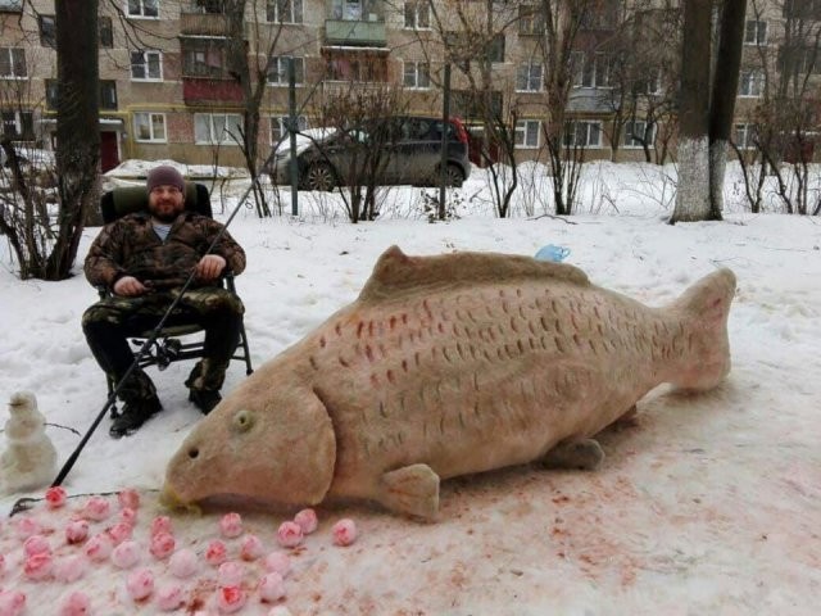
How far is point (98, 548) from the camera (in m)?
2.000
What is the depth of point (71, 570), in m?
1.919
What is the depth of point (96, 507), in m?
2.238
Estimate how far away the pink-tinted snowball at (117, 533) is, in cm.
208.0
